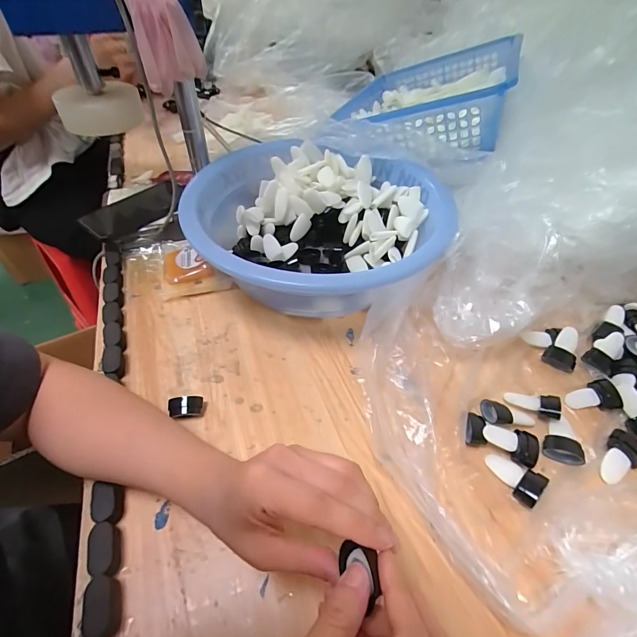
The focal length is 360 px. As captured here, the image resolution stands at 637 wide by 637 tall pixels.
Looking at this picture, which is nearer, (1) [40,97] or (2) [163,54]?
(2) [163,54]

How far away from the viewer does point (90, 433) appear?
0.29 m

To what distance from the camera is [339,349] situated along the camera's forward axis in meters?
0.43

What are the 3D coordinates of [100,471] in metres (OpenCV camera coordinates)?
(-0.176, 0.123, 0.289)

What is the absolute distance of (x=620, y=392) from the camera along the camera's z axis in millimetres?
383

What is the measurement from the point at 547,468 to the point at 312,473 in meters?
0.26

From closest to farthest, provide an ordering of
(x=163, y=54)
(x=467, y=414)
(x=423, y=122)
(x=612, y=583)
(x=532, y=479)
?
1. (x=612, y=583)
2. (x=532, y=479)
3. (x=467, y=414)
4. (x=163, y=54)
5. (x=423, y=122)

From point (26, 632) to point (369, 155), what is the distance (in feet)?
2.16

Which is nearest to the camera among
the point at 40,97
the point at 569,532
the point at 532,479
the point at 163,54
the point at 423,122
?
the point at 569,532

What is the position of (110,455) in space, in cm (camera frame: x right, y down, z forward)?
(-16.7, 11.0, 28.6)

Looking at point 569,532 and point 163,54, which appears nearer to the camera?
point 569,532

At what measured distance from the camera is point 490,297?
406 mm

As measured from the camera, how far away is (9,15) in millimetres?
353

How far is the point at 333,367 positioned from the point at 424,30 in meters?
1.27

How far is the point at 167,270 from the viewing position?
0.48 meters

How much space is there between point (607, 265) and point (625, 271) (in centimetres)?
2.2

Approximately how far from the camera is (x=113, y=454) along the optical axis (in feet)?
0.94

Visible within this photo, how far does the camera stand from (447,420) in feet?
1.19

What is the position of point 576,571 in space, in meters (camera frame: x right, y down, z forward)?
(0.189, 0.186, 0.262)

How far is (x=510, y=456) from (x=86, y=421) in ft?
1.24

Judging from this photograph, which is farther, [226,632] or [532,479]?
[532,479]

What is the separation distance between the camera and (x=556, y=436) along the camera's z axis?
1.150ft

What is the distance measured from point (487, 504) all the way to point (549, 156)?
483mm
